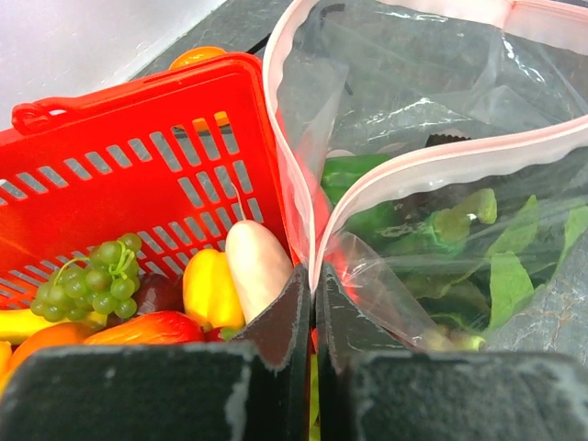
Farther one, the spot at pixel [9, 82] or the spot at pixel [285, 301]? spot at pixel [9, 82]
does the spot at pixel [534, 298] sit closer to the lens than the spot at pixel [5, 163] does no
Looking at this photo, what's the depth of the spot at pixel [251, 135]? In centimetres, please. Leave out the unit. 28.5
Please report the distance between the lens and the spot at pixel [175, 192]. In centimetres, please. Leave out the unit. 32.8
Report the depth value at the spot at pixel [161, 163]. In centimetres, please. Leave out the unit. 30.0
